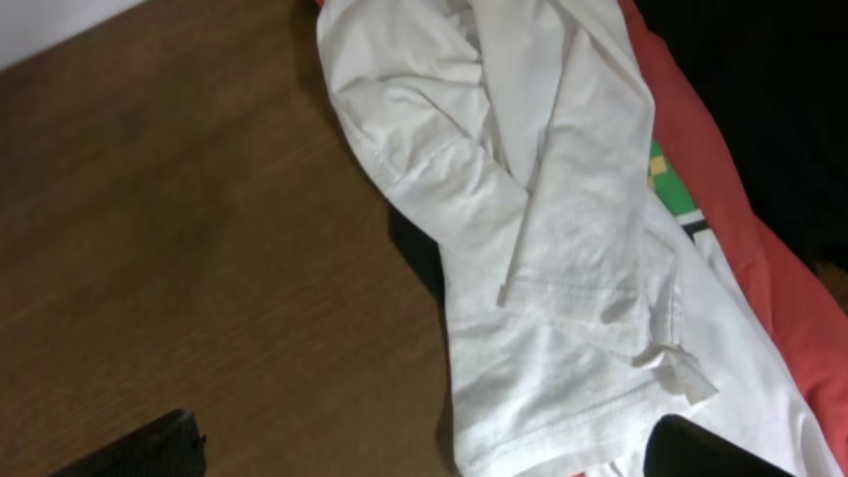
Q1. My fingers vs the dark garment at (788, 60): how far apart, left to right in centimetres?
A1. right by 23.3

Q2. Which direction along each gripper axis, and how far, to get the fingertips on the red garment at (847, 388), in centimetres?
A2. right by 23.6, down by 10.3 and forward by 14.1

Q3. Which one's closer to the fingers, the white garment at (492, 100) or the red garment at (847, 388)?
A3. white garment

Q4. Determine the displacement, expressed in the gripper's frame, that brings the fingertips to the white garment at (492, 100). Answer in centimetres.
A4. right by 3.7, up by 4.3 and forward by 21.2

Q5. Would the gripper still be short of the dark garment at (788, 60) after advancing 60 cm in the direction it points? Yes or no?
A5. no

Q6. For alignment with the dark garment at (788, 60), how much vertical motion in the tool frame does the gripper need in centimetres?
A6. up by 6.3

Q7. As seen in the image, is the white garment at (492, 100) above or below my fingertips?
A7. above

